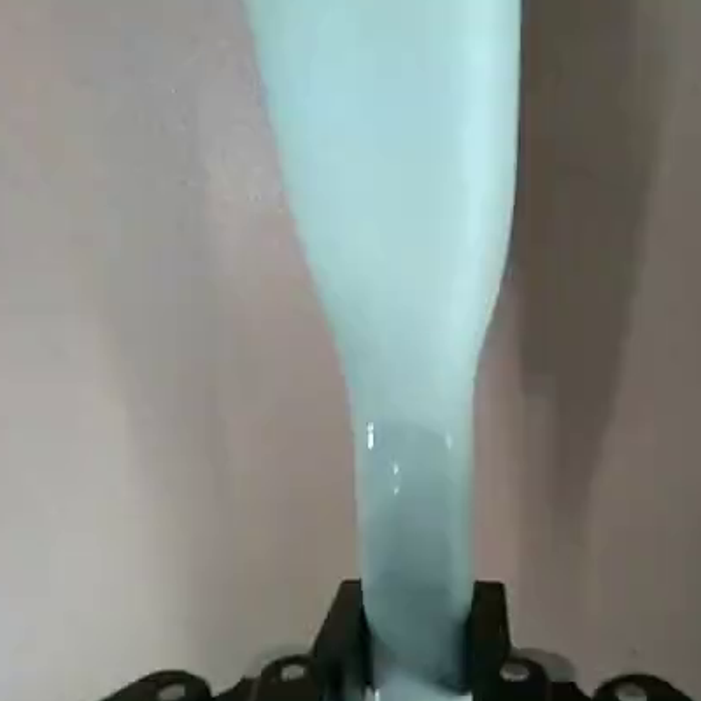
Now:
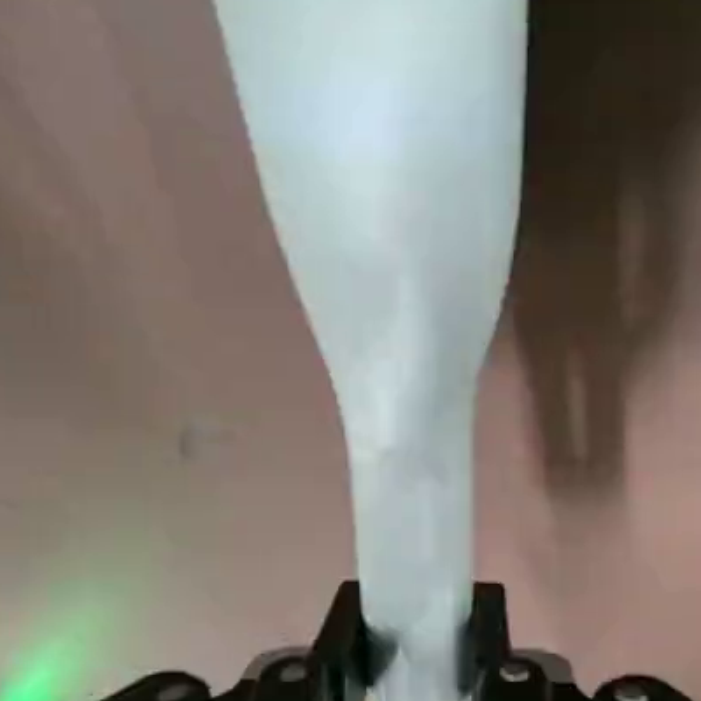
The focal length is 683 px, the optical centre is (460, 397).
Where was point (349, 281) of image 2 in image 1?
moved
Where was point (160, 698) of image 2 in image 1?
on the gripper
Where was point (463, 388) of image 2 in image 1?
moved
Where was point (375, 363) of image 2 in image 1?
moved
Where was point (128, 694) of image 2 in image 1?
on the gripper
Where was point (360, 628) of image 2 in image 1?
on the gripper
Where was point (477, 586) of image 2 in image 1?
on the gripper
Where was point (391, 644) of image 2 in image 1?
moved
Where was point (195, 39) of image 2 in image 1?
out of view
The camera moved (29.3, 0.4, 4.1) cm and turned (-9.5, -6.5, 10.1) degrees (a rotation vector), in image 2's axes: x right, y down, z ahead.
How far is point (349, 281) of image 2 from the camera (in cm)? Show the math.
Match in image 1: it moved, so can't triangulate
Depth by eye: about 9.7 cm
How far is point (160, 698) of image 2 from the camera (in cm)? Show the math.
Match in image 1: it moves with the camera, so can't triangulate
Depth by eye: about 10.1 cm
